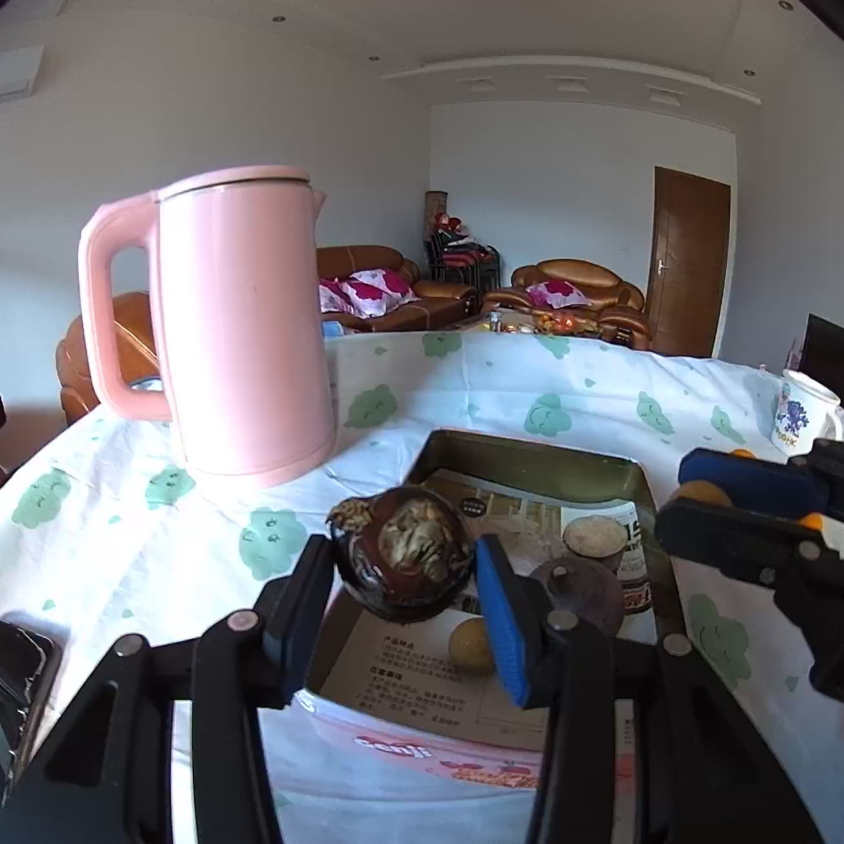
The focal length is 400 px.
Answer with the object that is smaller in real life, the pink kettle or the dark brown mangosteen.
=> dark brown mangosteen
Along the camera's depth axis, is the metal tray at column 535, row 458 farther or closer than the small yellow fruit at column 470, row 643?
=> farther
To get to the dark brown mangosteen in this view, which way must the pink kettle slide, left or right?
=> right
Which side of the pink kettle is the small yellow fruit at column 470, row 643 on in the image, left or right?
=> right
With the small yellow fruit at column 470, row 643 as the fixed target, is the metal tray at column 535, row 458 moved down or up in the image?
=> down
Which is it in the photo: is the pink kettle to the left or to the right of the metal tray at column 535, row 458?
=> left
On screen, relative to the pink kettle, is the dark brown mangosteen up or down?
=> down
